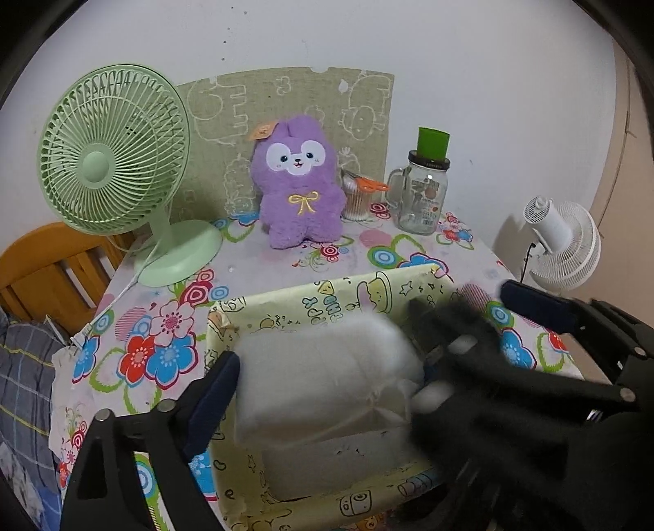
1. How far is it from the spot at x=455, y=326 over to the spot at x=240, y=305? Use centimeters. Tell me briefly.
~14.4 cm
2. What distance separates the spot at x=331, y=458 from the spot at x=362, y=123? Use centimeters. Tell me briefly.
I'd say 50.1 cm.
3. Give an estimate of the distance between the spot at x=337, y=456 and the spot at x=531, y=360. Use centimeters. Tell me briefly.
About 27.0 cm.
4. The spot at x=337, y=456 closer than the spot at x=170, y=322? True or false?
True
5. The spot at x=331, y=458 — depth? Use centimeters. Tell me briefly.
Roughly 15.5 cm from the viewpoint.
6. What's the distance to the spot at x=455, y=326 from the camera position? Use centimeters. Tell me briefly.
The depth is 9.2 cm.
7. Is the spot at x=531, y=360 more than 20 cm from where the picture was taken? True or false?
True
8. Which of the spot at x=362, y=123 or the spot at x=240, y=305 is the shorter distance from the camera? Tell me briefly.
The nearer one is the spot at x=240, y=305.
